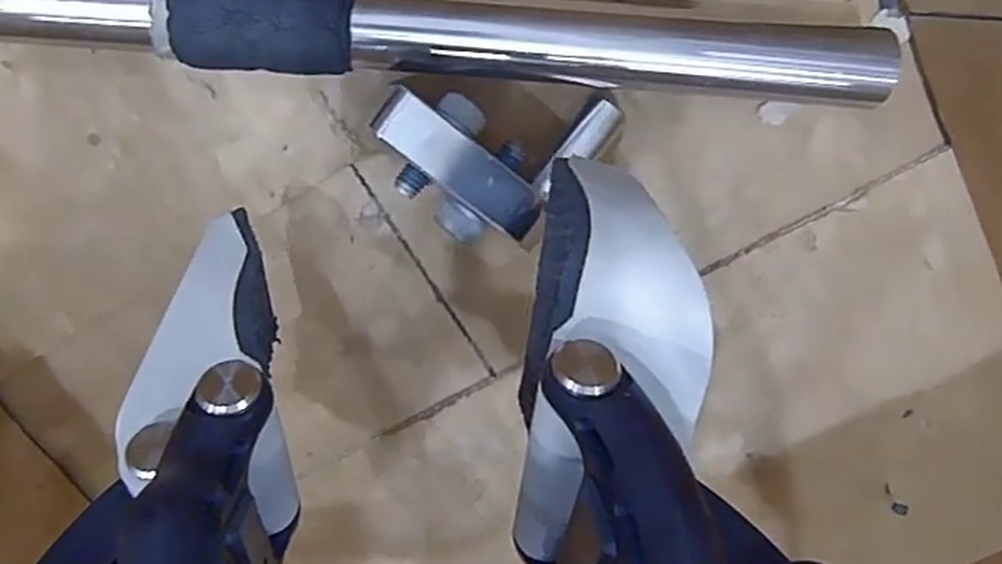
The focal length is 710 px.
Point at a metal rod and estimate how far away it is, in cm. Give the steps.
Position in the image: (409, 28)
Endpoints: (350, 23), (899, 71)
Apparent span = sqrt((899 - 350)^2 + (71 - 23)^2) = 551 px
True span ≈ 10.9 cm
Distance from the camera = focal length * true span / apparent span = 710 * 10.9 / 551 = 14.0 cm
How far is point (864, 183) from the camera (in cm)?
15.5
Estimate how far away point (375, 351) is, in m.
0.171
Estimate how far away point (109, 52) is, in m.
0.154
